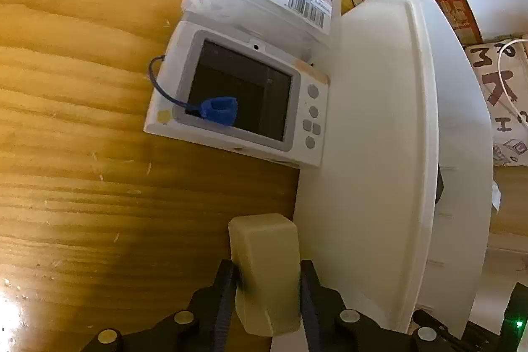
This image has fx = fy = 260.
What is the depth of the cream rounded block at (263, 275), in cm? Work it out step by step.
Real size ≈ 2.7 cm
Endpoints: (239, 278), (300, 272)
Size in pixels = √((300 − 239)² + (278 − 272)²) = 61 px
Distance from the camera = focal length × real size / size in pixels = 260 × 2.7 / 61 = 11.5 cm
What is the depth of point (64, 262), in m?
0.088
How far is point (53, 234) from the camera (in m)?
0.085
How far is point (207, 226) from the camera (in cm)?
12.6
